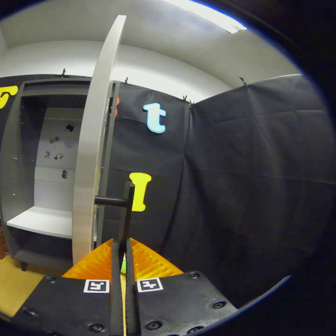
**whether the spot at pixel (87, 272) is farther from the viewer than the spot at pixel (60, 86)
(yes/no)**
No.

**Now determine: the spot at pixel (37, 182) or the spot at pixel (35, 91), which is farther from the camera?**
spot at pixel (37, 182)

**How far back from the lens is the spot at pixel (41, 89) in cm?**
23.3

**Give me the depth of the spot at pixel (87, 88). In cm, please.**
29.6

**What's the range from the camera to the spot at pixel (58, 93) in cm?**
25.9

